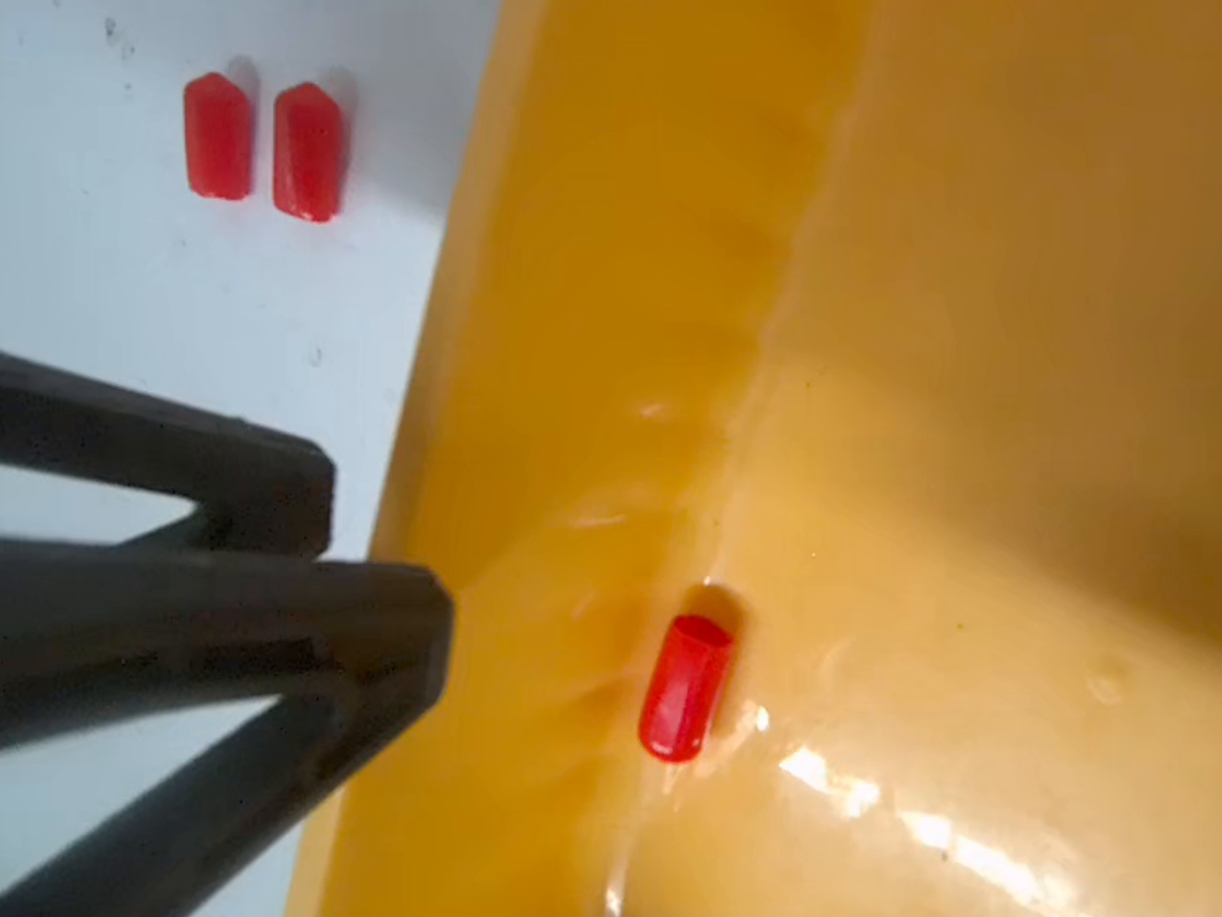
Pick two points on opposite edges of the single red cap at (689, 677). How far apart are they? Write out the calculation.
True span ≈ 2.5 cm
Endpoints: (663, 763), (709, 617)
Span in pixels = √((709 - 663)² + (763 - 617)²) = 153 px
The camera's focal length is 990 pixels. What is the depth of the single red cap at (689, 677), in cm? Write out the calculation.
Depth = focal length · true span / span in pixels = 990 · 2.5 / 153 = 16.2 cm
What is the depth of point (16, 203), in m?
0.24
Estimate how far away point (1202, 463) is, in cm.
13.4
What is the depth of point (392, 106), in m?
0.19
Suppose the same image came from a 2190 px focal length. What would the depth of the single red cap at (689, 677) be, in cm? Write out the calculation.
Depth = focal length · true span / span in pixels = 2190 · 2.5 / 153 = 35.8 cm
